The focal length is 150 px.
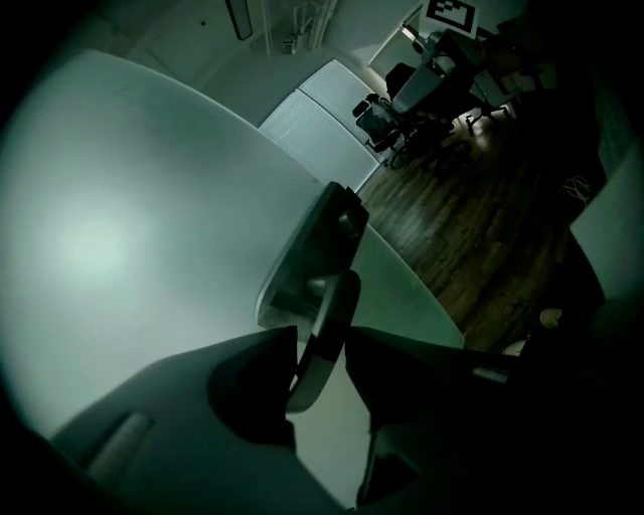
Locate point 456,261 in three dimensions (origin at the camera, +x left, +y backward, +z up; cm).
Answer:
(-90.5, -83.0, -4.6)

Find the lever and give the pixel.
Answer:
[327,333]

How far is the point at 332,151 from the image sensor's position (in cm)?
251.5

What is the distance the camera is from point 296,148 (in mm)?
2384

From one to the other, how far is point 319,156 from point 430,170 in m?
1.88

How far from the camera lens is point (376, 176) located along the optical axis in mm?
2565

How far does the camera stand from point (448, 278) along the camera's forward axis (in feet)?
2.70

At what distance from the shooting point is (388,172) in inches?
89.68

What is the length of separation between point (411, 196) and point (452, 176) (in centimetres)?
50.0

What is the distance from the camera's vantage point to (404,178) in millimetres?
1834

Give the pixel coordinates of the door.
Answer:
(132,232)

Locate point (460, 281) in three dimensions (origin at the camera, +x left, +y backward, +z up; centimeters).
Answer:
(-86.2, -74.9, -16.8)

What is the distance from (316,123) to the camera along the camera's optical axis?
2269mm

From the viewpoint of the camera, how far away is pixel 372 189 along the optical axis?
241.9 centimetres

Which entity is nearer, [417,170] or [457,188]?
[457,188]

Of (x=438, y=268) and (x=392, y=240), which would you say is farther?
(x=392, y=240)

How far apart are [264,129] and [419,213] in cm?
281.7

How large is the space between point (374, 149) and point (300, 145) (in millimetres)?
1309
